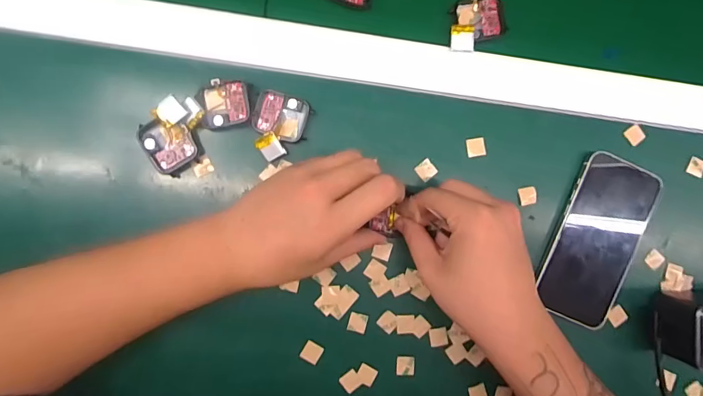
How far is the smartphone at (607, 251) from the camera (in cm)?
36.6
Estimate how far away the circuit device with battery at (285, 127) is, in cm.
33.7
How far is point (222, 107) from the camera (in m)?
0.330
